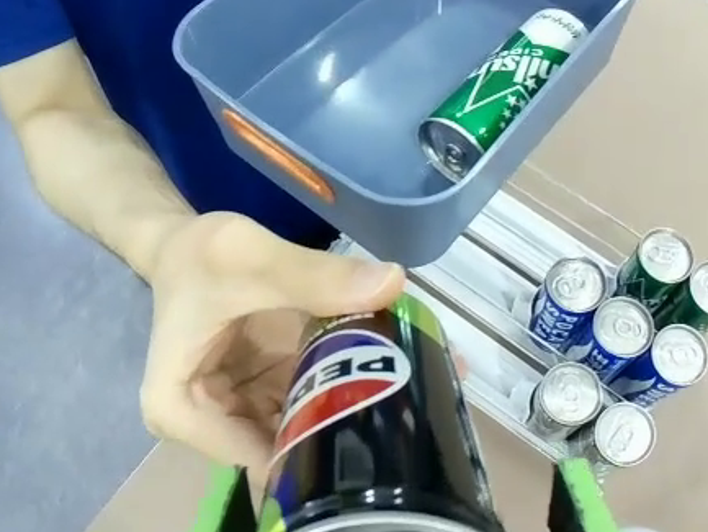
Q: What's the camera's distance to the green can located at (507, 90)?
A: Approximately 320 mm.
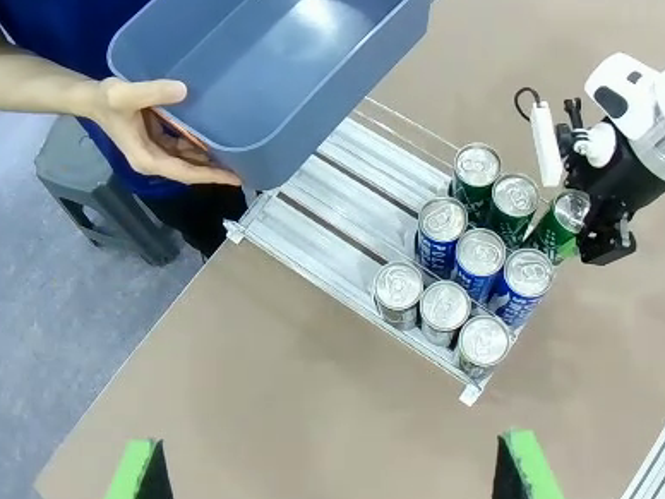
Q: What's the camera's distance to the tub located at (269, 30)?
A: Approximately 629 mm.
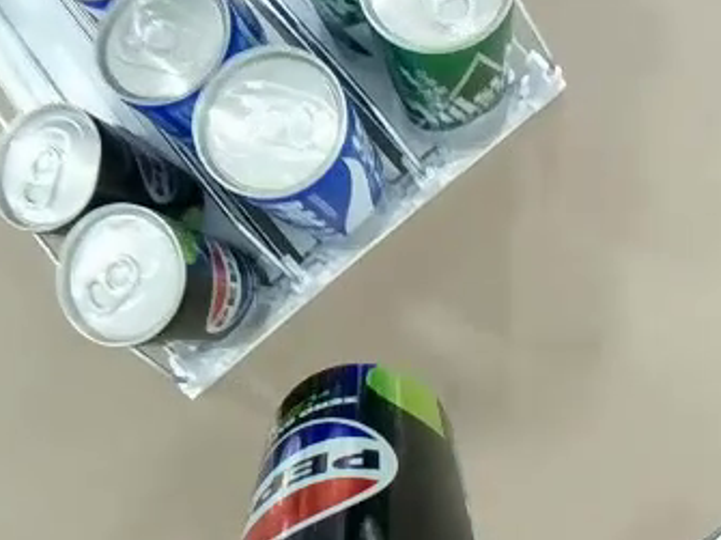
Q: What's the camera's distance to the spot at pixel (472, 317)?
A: Approximately 377 mm.
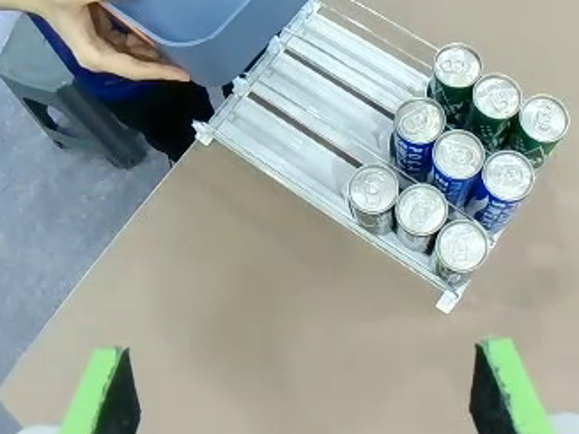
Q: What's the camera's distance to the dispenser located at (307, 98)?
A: Approximately 792 mm.
